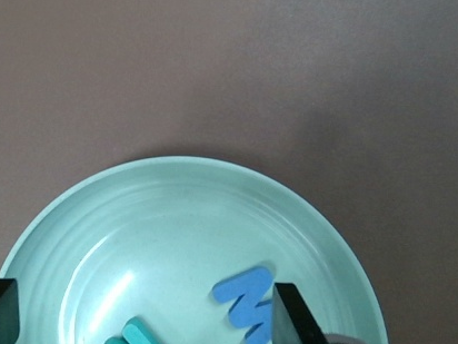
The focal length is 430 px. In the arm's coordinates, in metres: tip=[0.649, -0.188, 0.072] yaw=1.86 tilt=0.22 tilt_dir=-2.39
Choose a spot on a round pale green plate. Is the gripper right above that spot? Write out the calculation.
Round pale green plate: pixel (139, 242)
Going straight down, the gripper lands at: (168, 268)
Offset right in the picture ≈ -0.016 m
Offset up in the picture ≈ 0.014 m
Picture right, in the arm's axes = (cos(yaw), sin(yaw)) = (cos(1.86), sin(1.86)) = (-0.285, 0.958)
Picture up, in the arm's axes = (-sin(yaw), cos(yaw)) = (-0.958, -0.285)
Move = offset right · picture right + offset up · picture up = -0.016 · (-0.285, 0.958) + 0.014 · (-0.958, -0.285) = (-0.009, -0.019) m
Target = tip + move = (0.649, -0.188) + (-0.009, -0.019) = (0.640, -0.207) m
Distance to move = √((-0.009)² + (-0.019)²) = 0.021 m
Lined up (within 0.02 m)? 0.021 ≥ 0.02, so no
